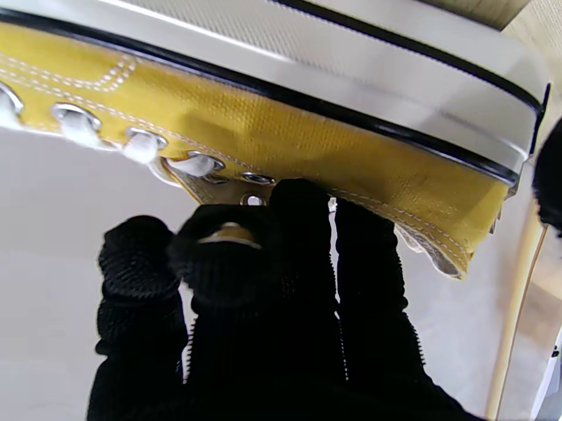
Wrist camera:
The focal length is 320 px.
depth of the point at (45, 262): 0.26 meters
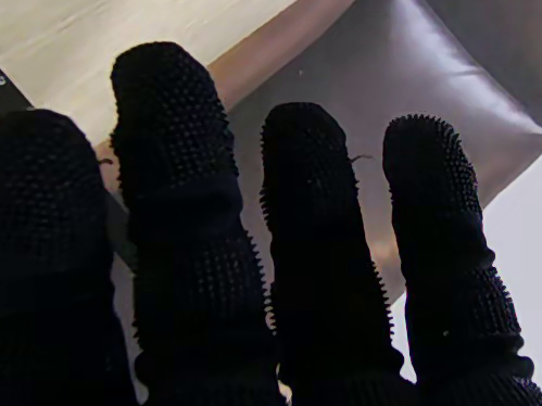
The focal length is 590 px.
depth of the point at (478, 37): 0.46 meters
